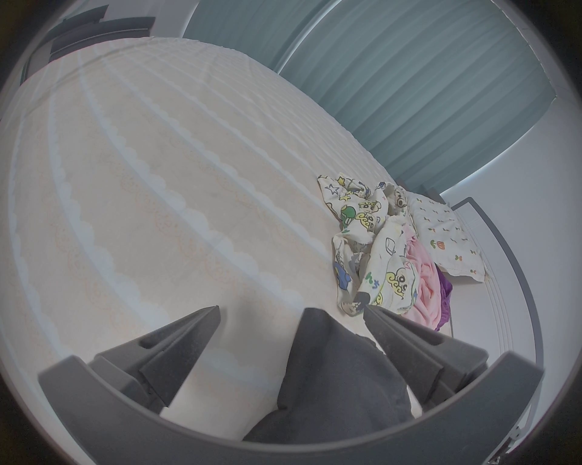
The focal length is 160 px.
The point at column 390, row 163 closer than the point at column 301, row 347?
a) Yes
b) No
b

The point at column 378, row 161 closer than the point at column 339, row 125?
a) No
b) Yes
a

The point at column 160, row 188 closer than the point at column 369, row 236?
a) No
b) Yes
b

